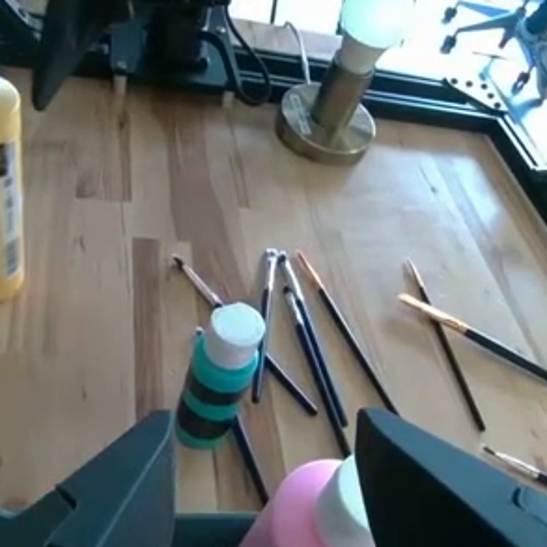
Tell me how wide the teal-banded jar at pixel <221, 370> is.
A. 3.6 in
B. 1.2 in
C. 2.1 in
B

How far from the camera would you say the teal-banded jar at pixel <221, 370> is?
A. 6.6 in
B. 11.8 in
B

